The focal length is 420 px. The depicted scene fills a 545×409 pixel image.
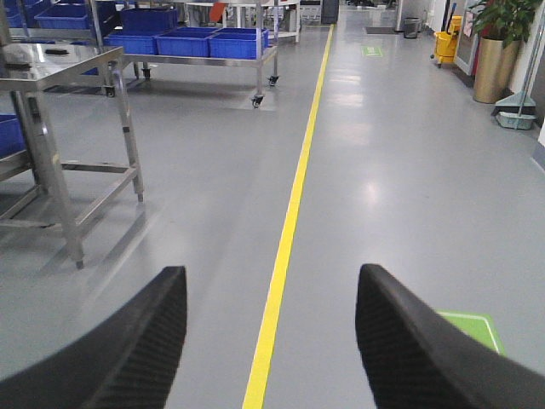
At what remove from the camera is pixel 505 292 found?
1.649 meters

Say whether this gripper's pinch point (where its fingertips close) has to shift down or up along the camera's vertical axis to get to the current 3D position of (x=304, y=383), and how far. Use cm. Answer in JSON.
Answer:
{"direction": "down", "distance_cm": 55.2}

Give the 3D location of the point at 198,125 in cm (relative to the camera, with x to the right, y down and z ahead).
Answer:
(-58.2, -51.8, 331.6)

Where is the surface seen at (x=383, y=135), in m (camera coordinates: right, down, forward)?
(0.823, -0.412, 3.130)

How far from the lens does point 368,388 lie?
1273mm

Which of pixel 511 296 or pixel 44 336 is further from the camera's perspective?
pixel 511 296

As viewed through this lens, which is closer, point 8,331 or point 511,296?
point 8,331

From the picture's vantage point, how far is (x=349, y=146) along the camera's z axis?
2.947 metres

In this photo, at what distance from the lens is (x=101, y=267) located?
1.771m

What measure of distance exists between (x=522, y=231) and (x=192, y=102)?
2835 mm

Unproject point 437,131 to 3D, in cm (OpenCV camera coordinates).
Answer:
(124.7, -45.4, 321.0)

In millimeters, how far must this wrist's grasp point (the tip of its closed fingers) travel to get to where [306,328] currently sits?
1435

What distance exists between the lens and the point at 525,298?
162.2 centimetres

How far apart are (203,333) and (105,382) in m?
1.477

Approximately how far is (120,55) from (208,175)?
33.93 inches

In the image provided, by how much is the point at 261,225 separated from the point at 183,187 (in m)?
0.597

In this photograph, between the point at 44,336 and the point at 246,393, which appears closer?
the point at 246,393

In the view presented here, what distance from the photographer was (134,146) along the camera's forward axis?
2135 millimetres

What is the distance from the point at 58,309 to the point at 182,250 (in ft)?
1.727

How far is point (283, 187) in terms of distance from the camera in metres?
2.409

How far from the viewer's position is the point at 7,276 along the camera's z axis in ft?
5.647

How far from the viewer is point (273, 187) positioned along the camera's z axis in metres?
2.398

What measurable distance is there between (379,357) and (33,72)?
1.695 m

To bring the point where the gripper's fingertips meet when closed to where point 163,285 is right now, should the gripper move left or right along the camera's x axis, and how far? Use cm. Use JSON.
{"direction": "left", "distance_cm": 2.6}

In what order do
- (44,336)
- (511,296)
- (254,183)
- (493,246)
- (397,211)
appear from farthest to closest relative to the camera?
(254,183) → (397,211) → (493,246) → (511,296) → (44,336)

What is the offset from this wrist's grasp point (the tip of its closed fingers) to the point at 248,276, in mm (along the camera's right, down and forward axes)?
(-100, 318, 1598)

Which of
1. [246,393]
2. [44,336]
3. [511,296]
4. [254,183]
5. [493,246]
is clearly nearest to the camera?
[246,393]
